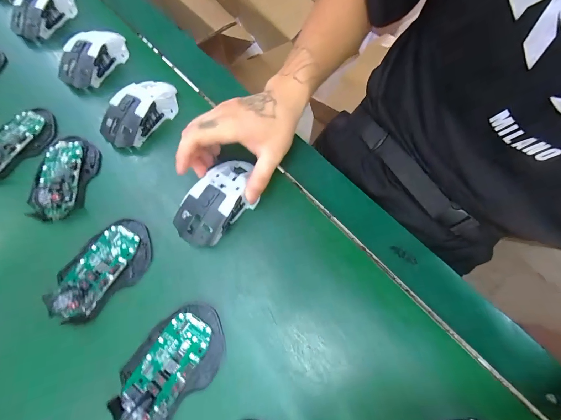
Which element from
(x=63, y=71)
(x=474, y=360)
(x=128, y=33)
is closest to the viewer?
(x=474, y=360)

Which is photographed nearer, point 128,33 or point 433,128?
point 433,128

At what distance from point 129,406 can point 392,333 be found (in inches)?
9.78

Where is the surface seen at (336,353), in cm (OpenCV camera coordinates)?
(5.5, 14.0, 24.9)

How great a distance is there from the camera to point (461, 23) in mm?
192

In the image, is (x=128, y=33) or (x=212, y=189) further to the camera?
(x=128, y=33)

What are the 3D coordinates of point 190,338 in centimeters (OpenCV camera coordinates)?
(-8.7, 12.4, 24.8)

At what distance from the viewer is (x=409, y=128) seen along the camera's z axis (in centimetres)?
28.3

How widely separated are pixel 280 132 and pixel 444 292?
9.39 inches

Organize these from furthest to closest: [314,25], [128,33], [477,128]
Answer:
1. [128,33]
2. [314,25]
3. [477,128]

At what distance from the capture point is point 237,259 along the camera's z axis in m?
0.288

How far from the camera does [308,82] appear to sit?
0.922 feet

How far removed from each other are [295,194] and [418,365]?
0.715ft

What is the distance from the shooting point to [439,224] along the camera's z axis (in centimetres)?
30.3

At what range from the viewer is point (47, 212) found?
29.1 centimetres

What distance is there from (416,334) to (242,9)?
162.3 centimetres

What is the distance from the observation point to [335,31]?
0.297 m

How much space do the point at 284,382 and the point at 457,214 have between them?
25.7cm

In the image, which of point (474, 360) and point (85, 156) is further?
point (85, 156)

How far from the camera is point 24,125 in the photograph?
33.7 centimetres

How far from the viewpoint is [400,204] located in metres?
0.308

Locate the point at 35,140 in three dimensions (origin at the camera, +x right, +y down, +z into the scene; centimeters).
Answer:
(-31.8, -9.0, 33.2)

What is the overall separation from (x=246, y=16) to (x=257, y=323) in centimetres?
159.5
